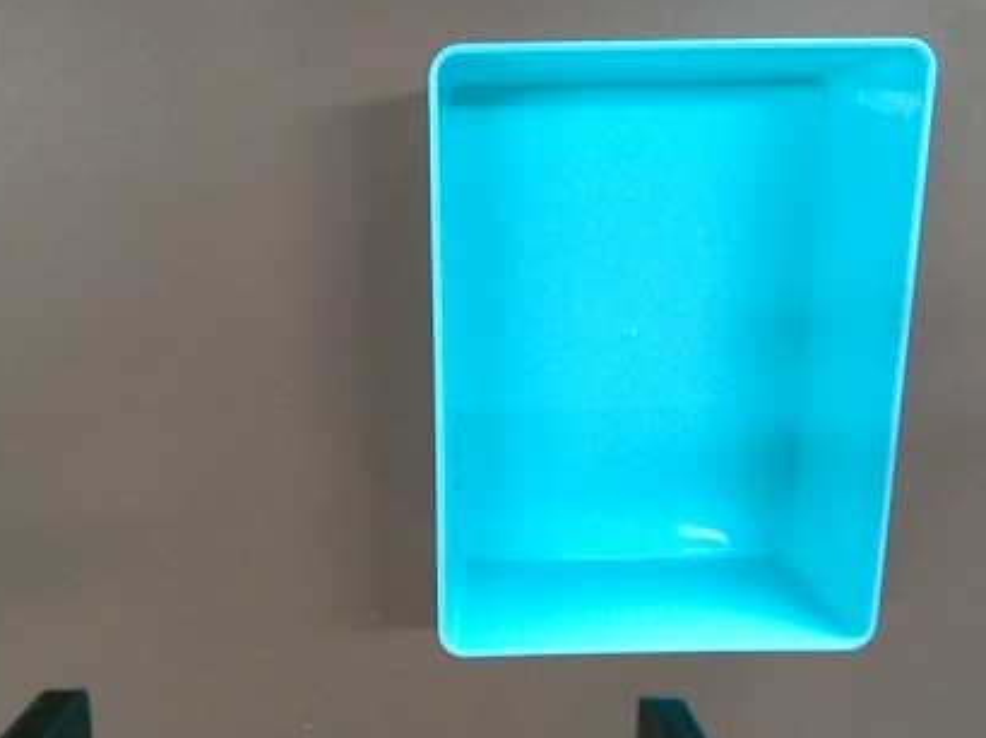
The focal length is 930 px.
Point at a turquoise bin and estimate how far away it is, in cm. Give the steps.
Position in the image: (676, 224)
Endpoints: (435, 350), (904, 342)
Span in the image = √((904 − 435)² + (350 − 342)²) = 469 px
Real span ≈ 25.7 cm
Depth = focal length × real span ÷ span in the image = 930 × 25.7 ÷ 469 = 51.0 cm
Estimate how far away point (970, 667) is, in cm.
61.8
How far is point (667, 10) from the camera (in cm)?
52.6
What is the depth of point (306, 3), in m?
0.527
